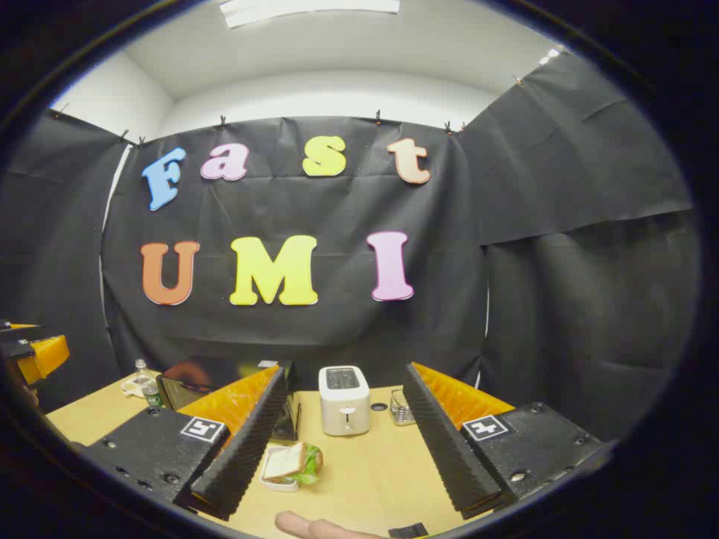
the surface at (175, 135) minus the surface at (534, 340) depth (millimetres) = 180
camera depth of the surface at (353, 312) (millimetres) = 894
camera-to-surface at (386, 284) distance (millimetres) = 918
